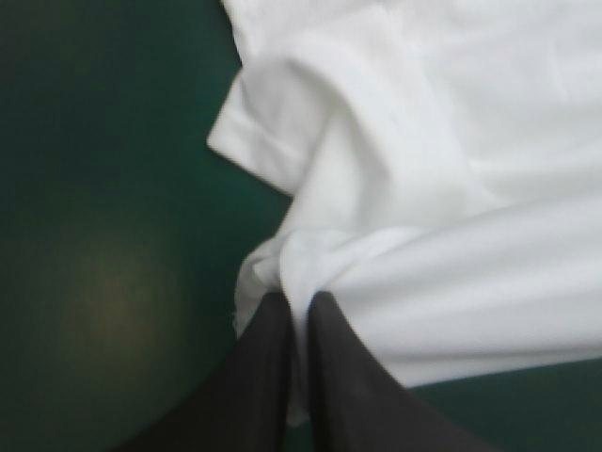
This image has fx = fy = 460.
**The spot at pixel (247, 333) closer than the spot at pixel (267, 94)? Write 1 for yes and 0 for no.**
1

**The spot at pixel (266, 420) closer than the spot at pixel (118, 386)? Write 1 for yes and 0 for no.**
1

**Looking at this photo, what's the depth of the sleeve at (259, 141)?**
21.2 cm

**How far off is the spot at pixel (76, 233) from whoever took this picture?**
22.0 cm

